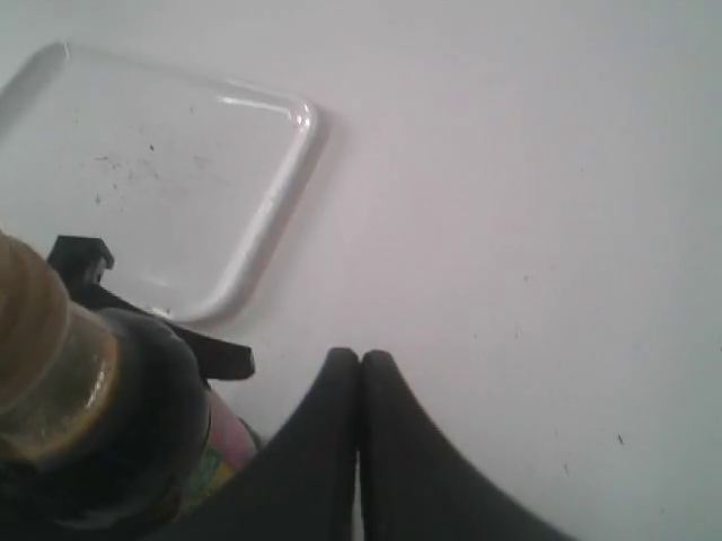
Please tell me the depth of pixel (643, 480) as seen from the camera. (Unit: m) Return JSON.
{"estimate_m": 0.292}
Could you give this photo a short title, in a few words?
Gripper over a pale tabletop
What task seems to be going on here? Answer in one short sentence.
A gripper seems to be working at a tabletop with a tray and a bottle-like object, but the exact task isn't clear.
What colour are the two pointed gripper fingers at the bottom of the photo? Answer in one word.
Black
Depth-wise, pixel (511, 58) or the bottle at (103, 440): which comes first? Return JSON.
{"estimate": "bottle at (103, 440)"}
